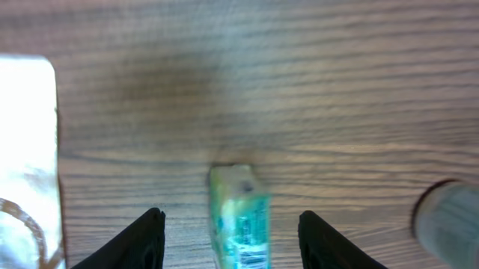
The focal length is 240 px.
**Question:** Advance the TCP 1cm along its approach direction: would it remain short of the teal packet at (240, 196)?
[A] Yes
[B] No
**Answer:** A

